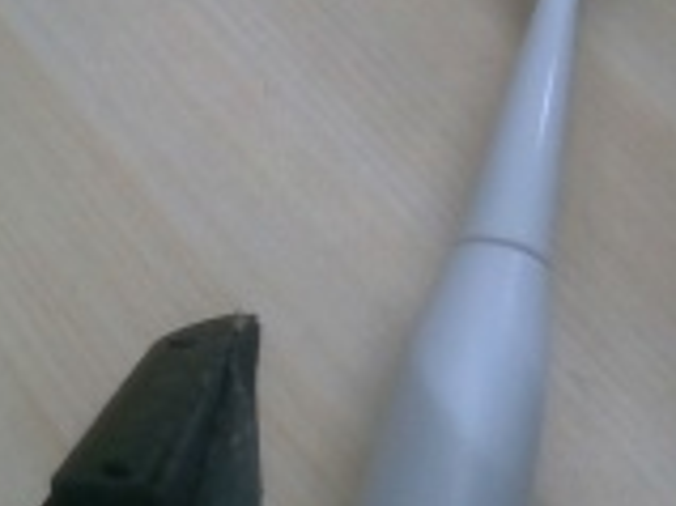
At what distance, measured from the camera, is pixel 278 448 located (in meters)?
0.15

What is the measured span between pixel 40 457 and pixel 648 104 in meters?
0.12

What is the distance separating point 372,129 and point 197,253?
0.126 feet

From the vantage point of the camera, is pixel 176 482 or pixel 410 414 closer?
pixel 176 482

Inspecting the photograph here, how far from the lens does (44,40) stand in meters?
0.18

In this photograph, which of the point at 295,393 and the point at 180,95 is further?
the point at 180,95

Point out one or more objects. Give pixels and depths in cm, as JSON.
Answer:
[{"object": "white toothbrush", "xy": [474, 363], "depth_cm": 14.2}]

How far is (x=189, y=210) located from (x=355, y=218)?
29 mm

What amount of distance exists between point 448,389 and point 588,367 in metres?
0.03

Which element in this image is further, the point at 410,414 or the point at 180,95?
the point at 180,95

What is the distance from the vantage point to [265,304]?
15.7cm

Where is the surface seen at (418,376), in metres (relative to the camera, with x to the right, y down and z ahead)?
(0.013, 0.020, 0.145)

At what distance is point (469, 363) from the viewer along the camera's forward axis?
14.2cm

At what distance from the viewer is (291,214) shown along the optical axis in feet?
0.54

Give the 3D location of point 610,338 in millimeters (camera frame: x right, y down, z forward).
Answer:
(47, 15, 155)

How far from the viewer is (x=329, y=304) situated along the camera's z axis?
157mm

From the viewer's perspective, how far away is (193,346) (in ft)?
0.31

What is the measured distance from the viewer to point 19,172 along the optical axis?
166 mm
